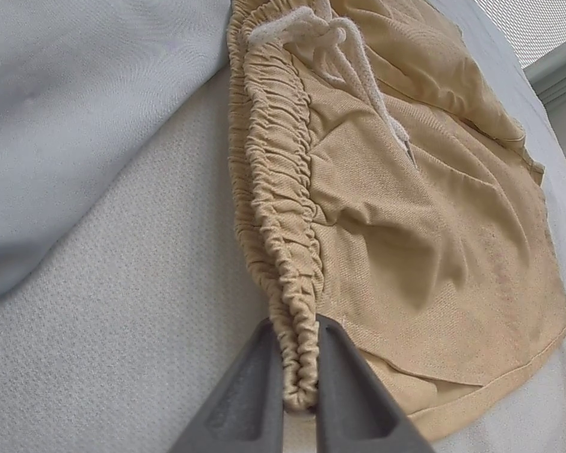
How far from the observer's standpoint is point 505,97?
45.7 cm

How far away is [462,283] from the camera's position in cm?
17.4

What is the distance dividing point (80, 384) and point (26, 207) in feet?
0.159

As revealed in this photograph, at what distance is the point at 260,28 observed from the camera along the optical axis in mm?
106

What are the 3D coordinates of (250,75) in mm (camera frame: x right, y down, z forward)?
(-12, -55, 105)

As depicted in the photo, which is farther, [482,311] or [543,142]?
[543,142]

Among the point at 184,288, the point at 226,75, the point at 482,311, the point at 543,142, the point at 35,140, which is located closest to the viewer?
the point at 35,140

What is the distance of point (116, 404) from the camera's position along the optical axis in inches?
3.04

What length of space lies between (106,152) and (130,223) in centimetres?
2.3

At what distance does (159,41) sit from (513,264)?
0.985ft

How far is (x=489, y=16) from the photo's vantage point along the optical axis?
1.078 m

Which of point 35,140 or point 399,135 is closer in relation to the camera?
point 35,140

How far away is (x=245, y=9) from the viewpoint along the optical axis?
118 mm

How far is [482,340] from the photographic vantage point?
0.175 meters

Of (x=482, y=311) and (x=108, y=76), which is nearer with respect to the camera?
(x=108, y=76)

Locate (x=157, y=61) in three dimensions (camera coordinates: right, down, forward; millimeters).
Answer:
(-46, -57, 95)

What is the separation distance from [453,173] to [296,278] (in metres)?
0.174

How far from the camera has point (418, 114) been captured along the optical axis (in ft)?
0.631

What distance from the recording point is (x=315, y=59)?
0.402ft

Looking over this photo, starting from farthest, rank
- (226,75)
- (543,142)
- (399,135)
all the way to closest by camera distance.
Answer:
(543,142), (399,135), (226,75)

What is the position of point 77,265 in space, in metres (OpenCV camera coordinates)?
(-0.058, 0.013, 0.081)

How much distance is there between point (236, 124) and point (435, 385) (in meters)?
0.149

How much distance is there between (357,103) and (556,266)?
1.241ft
